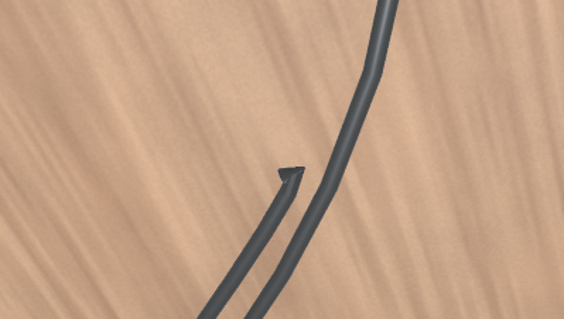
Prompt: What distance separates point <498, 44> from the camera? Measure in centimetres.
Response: 12.3

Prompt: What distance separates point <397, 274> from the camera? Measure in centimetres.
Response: 14.8

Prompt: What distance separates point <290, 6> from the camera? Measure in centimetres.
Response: 12.9

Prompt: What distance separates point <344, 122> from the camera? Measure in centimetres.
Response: 13.3

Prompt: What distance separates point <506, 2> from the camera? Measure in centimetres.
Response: 12.0

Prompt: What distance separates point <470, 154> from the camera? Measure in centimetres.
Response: 13.3

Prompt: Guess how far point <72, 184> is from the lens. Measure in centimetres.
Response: 15.3

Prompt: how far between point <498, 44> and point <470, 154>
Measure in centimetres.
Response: 2.5

